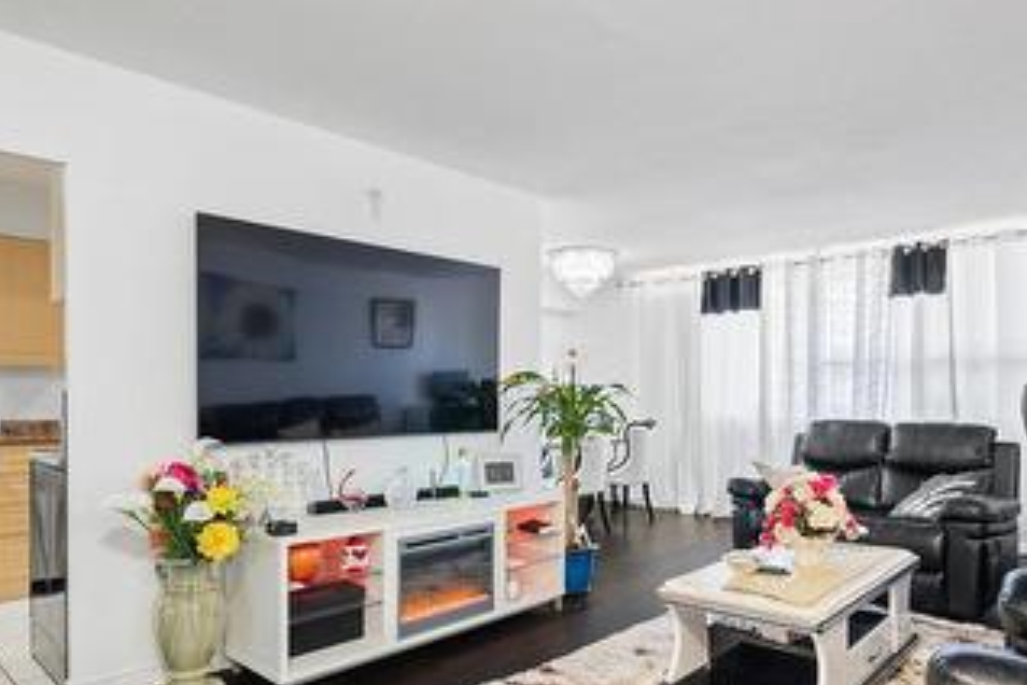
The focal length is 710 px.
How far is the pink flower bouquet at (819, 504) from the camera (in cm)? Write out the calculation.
Edges: (760, 529), (866, 529)
True size ≈ 39.3 cm
Size in pixels = 866 - 760 = 106 px
Distance from the camera = focal length × true size / size in pixels = 710 × 39.3 / 106 = 263.2 cm
